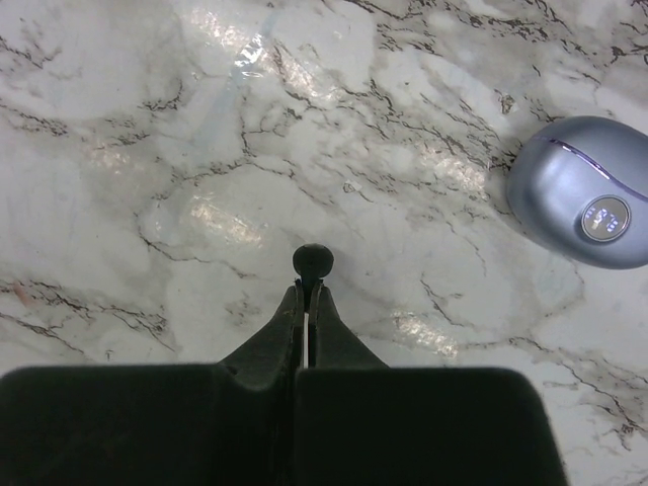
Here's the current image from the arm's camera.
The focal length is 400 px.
Question: Tell me how far into the scene the point at 570,176 sits, measured from the camera. No need to be exact.
Answer: ~13 centimetres

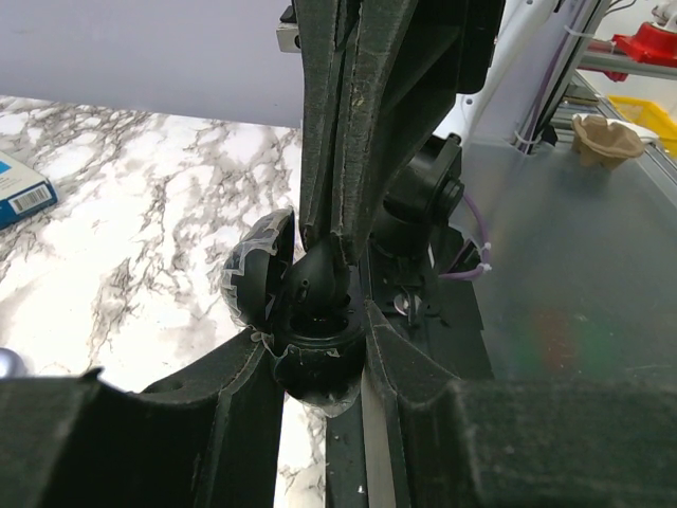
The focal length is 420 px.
Question: Tell me how far into the scene the point at 198,186 sits, measured from the camera. No need to be exact.
Answer: ~52 centimetres

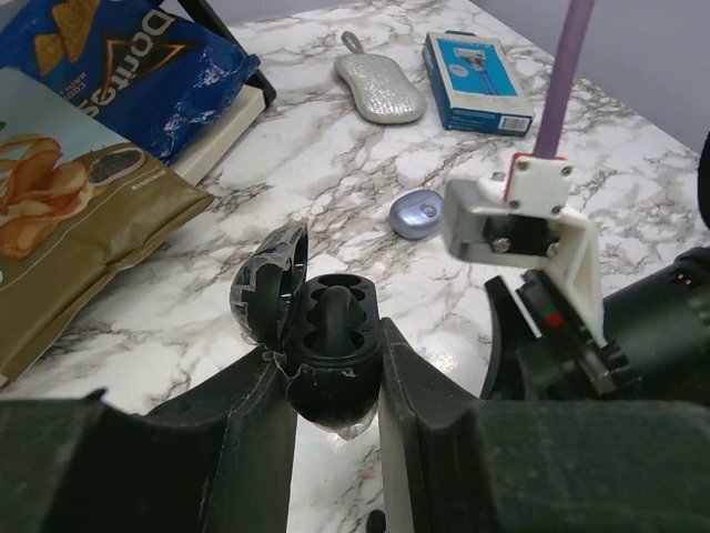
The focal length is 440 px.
Question: Tell me how far into the scene the point at 288,334 sits, measured from the camera. No need to be exact.
Answer: ~11 centimetres

